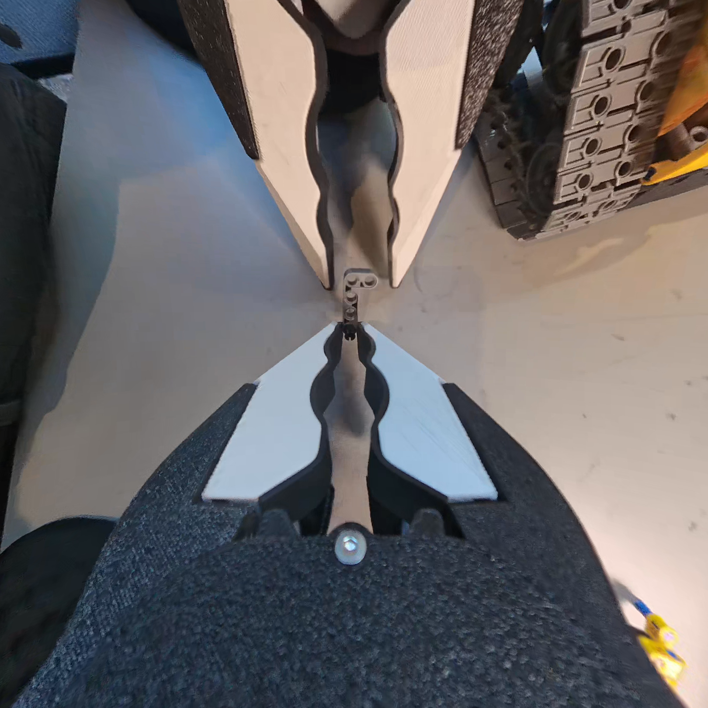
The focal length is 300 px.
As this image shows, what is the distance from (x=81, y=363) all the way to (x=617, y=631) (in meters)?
0.232

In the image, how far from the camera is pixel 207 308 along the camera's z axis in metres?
0.166

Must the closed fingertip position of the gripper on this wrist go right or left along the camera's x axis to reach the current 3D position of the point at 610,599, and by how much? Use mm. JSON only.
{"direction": "right", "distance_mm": 42}

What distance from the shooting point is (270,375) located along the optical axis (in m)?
0.098

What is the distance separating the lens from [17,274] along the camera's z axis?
0.144m

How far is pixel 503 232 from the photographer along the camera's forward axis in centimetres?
16.2

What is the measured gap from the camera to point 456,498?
0.063 meters

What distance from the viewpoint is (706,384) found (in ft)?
0.499

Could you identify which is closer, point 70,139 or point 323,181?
point 323,181

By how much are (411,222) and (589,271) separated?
0.108 meters

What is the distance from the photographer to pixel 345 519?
15.6cm

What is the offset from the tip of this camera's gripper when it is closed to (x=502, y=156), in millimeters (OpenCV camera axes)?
(79, -91, 6)

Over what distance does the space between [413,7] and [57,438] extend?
24.5cm

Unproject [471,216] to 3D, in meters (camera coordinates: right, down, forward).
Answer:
(0.065, -0.076, 0.163)

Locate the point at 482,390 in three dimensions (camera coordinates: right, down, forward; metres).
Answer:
(0.068, 0.019, 0.157)

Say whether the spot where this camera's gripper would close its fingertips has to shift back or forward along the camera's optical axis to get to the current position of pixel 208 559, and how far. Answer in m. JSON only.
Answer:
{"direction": "back", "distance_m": 0.103}

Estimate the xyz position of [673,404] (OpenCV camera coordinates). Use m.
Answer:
(0.164, 0.026, 0.152)

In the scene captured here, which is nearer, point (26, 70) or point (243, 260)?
point (243, 260)

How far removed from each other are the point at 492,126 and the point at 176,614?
22.2 centimetres

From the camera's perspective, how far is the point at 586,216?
0.133 m

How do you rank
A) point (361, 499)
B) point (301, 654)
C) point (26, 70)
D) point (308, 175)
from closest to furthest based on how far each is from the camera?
point (301, 654)
point (308, 175)
point (361, 499)
point (26, 70)

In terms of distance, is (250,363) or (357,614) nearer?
(357,614)

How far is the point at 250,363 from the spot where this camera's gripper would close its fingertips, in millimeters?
61

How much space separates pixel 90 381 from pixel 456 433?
7.70 inches

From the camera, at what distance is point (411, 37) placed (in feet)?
0.284

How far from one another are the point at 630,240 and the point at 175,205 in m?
0.252

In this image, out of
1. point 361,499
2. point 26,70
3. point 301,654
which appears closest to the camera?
point 301,654
